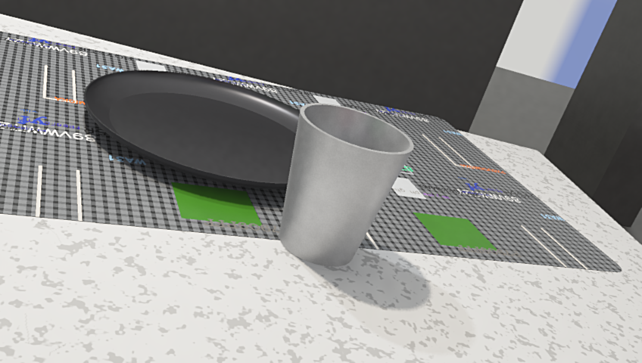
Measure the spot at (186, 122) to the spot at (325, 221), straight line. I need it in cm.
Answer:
24.9 centimeters
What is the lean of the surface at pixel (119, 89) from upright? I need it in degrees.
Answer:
68 deg
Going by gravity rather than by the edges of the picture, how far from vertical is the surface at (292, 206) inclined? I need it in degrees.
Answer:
7 deg
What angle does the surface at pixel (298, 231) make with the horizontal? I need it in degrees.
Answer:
83 deg
